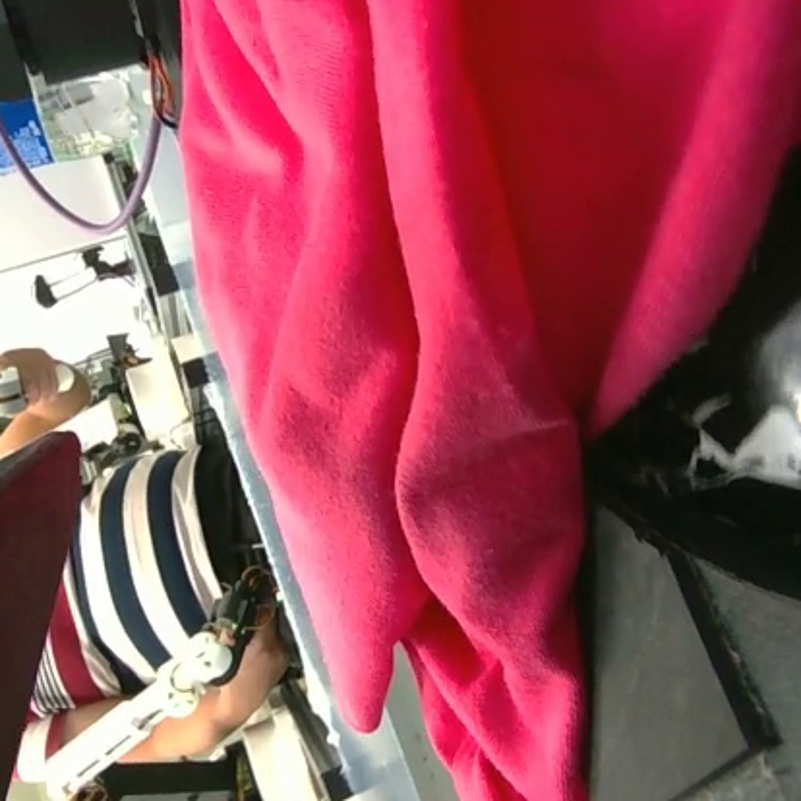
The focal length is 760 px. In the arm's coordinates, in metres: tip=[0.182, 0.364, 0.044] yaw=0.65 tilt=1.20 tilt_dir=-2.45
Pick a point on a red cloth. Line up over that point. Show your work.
Red cloth: at (496, 105)
Spot straight below the gripper: (478, 378)
Offset right in the picture ~ 0.006 m
Offset up in the picture ~ 0.074 m
Picture right, in the arm's axes = (cos(yaw), sin(yaw)) = (cos(0.65), sin(0.65)) = (0.796, 0.605)
Picture up, in the arm's axes = (-sin(yaw), cos(yaw)) = (-0.605, 0.796)
Move = offset right * picture right + offset up * picture up = 0.006 * (0.796, 0.605) + 0.074 * (-0.605, 0.796) = (-0.040, 0.063) m
Target = tip + move = (0.182, 0.364) + (-0.040, 0.063) = (0.142, 0.427) m
Distance to move = sqrt((-0.040)**2 + 0.063**2) = 0.075 m
Lined up before the move (within 0.02 m)? 0.075 >= 0.02, so no
